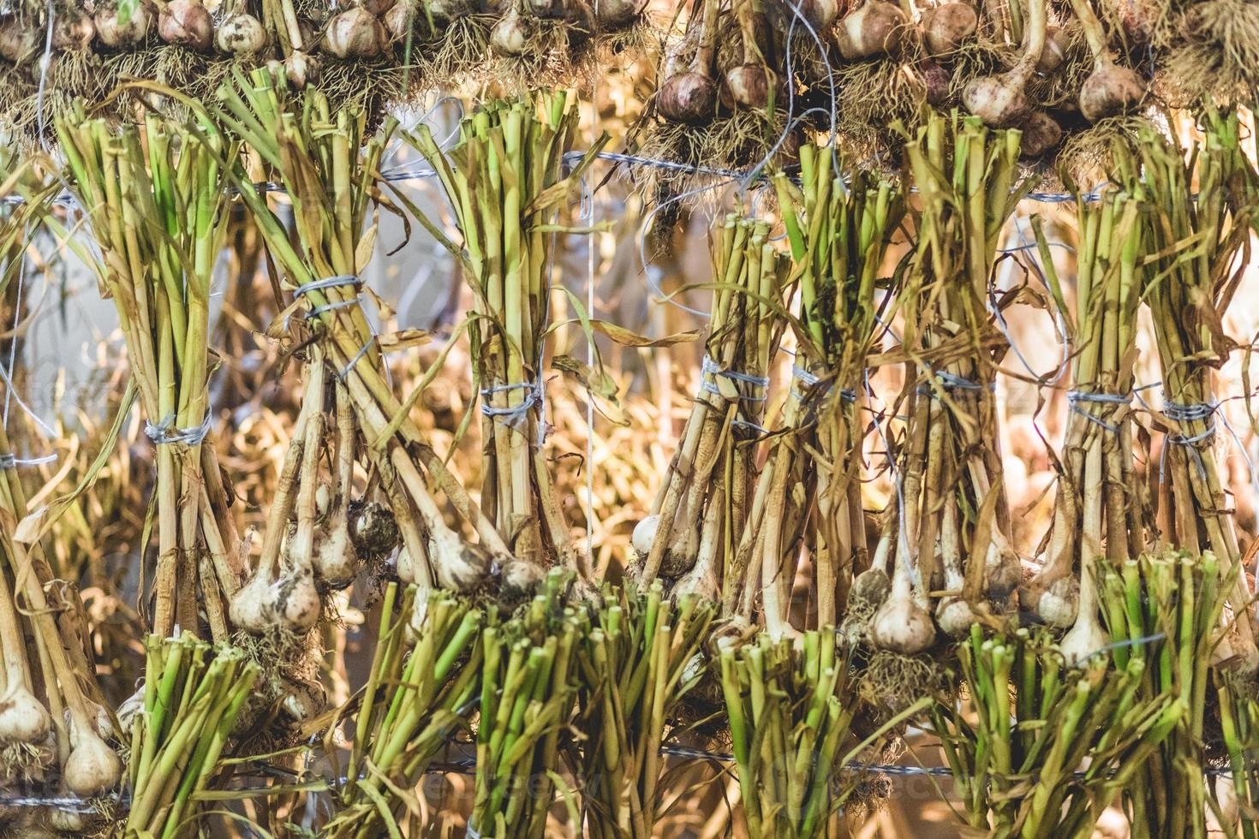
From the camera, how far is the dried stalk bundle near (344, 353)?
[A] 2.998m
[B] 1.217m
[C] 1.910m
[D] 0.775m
B
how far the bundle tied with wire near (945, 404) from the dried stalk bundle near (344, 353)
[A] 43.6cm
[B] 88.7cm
A
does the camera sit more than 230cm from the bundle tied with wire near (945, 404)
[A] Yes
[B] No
B
